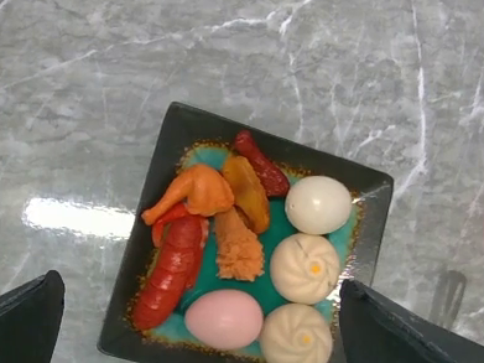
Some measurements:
**Measure the width of the food at (317, 201) from the image.
[A] 14 cm [B] 6 cm [C] 3 cm [D] 9 cm**
B

**Need depth of the food at (317, 201) from the camera.
[A] 38 cm [B] 23 cm [C] 64 cm [D] 14 cm**
A

